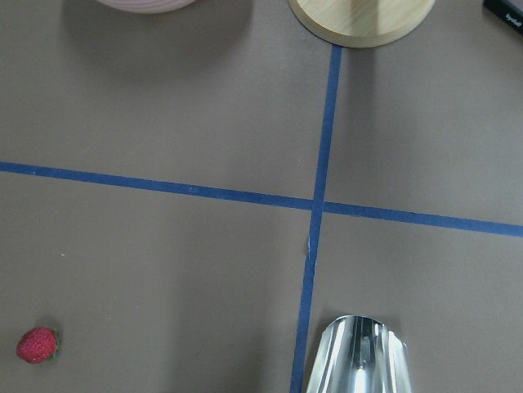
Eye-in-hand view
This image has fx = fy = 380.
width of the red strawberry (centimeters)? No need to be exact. ~3 centimeters
